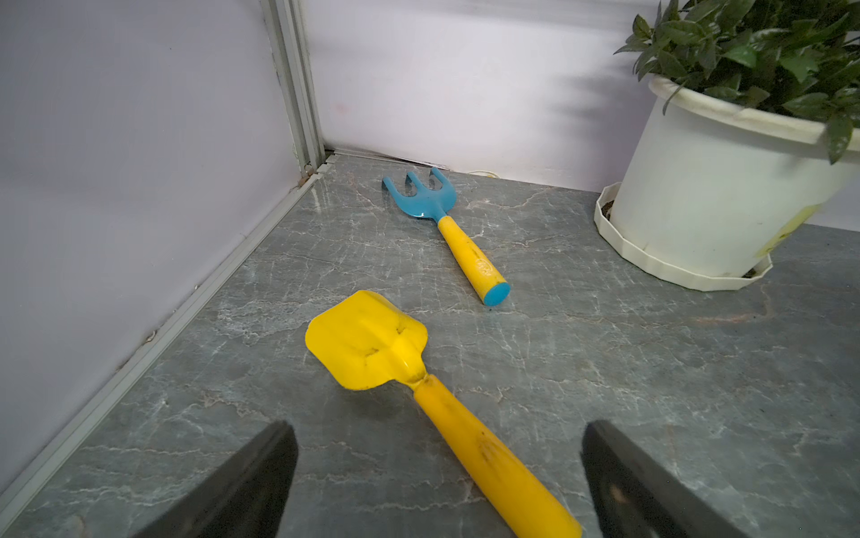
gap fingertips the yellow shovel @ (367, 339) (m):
0.113
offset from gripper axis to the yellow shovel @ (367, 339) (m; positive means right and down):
(-0.044, 0.043)
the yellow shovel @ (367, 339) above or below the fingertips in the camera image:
above
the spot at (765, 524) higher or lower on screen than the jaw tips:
lower
